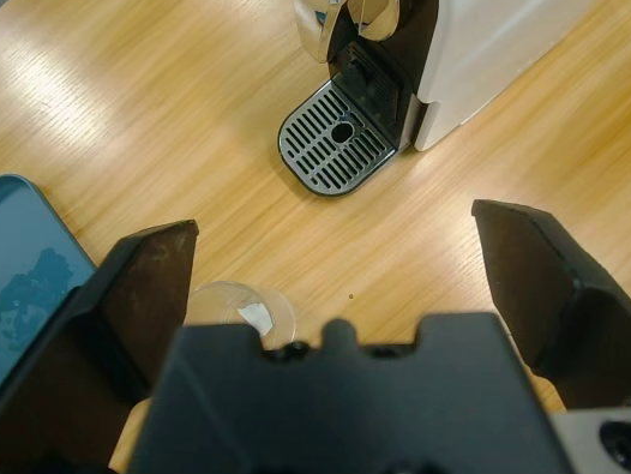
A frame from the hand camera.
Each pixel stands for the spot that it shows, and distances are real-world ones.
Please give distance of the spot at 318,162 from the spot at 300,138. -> My estimate is 2.6 cm.
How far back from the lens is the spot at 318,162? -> Its depth is about 29.5 cm.
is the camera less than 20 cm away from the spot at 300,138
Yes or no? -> no
